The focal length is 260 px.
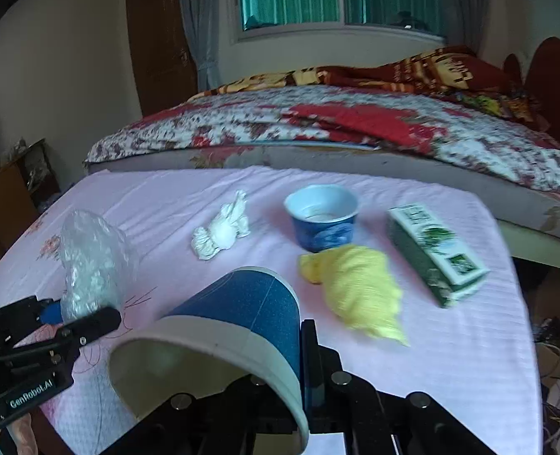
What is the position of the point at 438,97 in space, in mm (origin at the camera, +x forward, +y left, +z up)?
(920, -720, 642)

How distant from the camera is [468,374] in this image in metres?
0.14

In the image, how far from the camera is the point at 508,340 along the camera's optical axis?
0.15 metres

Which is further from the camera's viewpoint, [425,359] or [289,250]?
[289,250]

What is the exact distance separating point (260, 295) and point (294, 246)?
0.20 metres

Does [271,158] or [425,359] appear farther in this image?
[271,158]

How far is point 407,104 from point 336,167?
16.13 inches

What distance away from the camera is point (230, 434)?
1.93 inches

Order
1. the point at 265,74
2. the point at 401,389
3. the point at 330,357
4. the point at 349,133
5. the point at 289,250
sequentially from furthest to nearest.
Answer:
the point at 265,74 > the point at 349,133 > the point at 289,250 > the point at 401,389 > the point at 330,357

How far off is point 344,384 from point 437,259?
187 millimetres

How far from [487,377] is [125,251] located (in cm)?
30.8

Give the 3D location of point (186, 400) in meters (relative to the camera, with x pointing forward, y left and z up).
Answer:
(0.063, 0.030, -0.052)

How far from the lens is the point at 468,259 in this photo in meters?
0.20

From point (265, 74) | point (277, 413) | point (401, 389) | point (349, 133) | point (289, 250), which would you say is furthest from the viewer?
point (265, 74)

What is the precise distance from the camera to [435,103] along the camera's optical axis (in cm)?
74.7

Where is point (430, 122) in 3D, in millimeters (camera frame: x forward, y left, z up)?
(453, -316, 240)

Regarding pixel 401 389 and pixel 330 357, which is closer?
pixel 330 357

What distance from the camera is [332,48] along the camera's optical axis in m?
1.46

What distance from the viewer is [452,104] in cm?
82.8

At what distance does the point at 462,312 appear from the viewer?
19.2cm

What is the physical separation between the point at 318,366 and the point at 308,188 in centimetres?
25.0

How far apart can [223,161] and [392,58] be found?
155.7 cm

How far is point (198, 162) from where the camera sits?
605 millimetres
